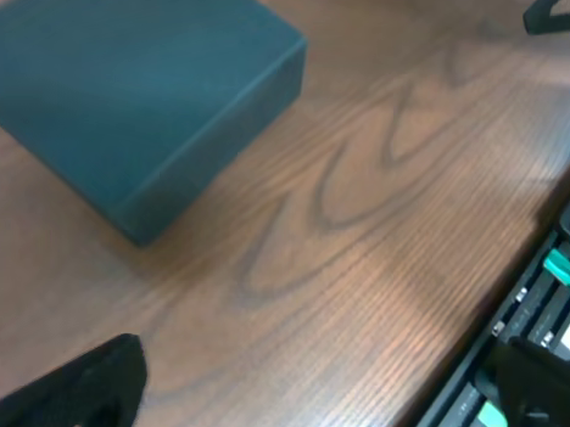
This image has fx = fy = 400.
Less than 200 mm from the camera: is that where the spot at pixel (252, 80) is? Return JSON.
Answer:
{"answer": false}
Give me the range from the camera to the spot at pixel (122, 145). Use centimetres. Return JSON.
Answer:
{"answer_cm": 27.8}
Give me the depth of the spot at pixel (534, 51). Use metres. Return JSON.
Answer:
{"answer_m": 0.465}
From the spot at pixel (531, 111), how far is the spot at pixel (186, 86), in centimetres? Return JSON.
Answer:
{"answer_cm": 38.3}
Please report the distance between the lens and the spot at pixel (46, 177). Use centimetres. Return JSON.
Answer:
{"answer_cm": 35.3}
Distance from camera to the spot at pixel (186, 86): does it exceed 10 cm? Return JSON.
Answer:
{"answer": true}
